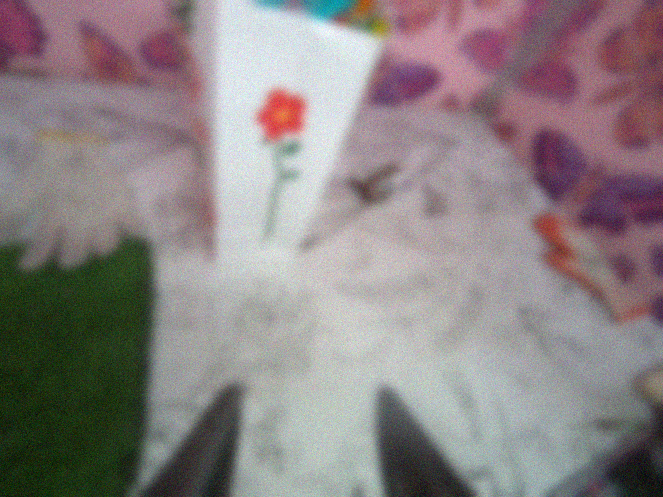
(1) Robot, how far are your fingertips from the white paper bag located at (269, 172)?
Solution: 8.1 in.
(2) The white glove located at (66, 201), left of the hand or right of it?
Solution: That's left.
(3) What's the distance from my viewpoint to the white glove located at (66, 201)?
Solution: Roughly 13.7 in from the viewpoint.
